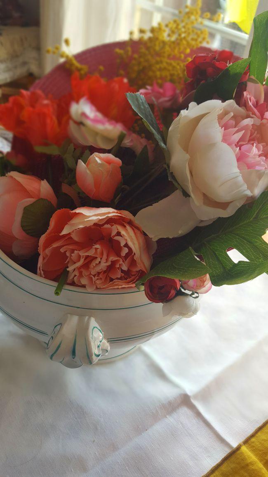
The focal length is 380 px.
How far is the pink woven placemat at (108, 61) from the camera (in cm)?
69.7
